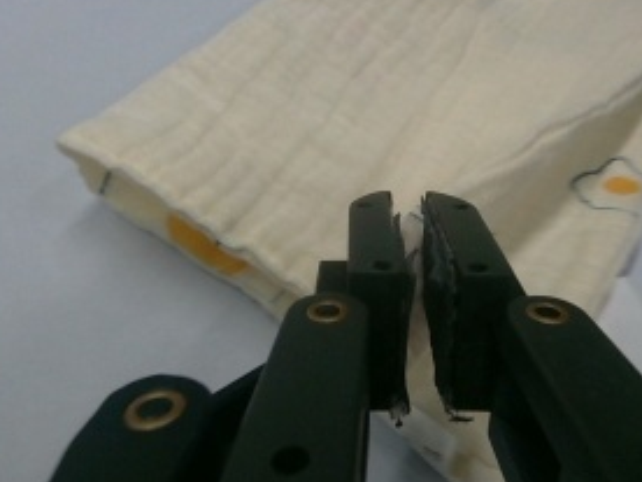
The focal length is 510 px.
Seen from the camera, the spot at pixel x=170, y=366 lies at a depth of 128 millimetres.
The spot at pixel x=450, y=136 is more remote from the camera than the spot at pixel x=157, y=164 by 26 millimetres.
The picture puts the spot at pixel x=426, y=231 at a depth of 103 millimetres.
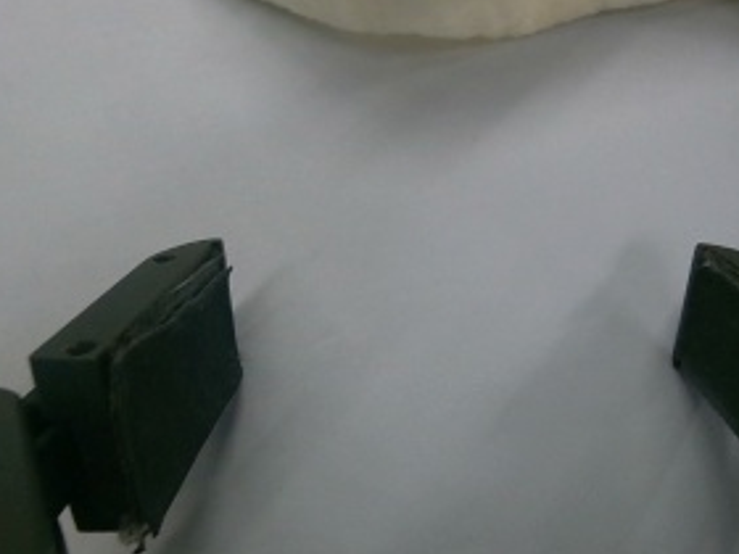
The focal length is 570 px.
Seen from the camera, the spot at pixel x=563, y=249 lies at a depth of 111 millimetres.
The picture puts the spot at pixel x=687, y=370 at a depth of 89 millimetres.
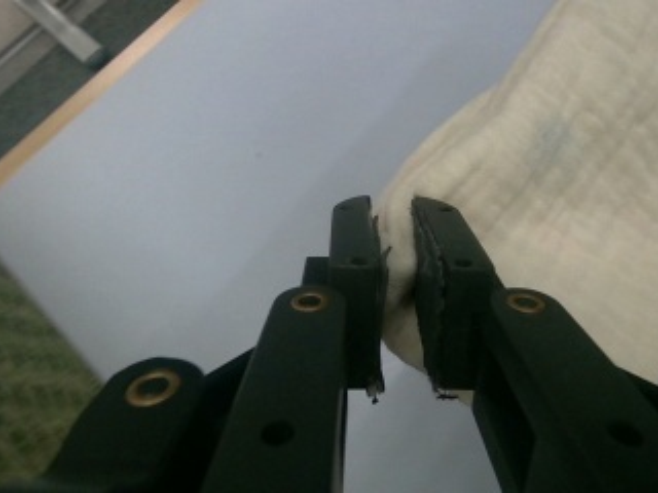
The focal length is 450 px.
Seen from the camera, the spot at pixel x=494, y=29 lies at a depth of 273 millimetres.
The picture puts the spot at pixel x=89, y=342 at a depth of 256 millimetres.
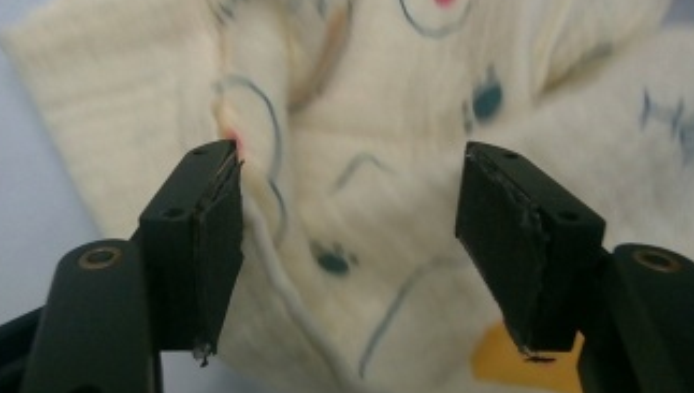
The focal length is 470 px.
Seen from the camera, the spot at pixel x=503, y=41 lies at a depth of 173 millimetres.
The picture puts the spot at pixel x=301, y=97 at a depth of 165 millimetres.
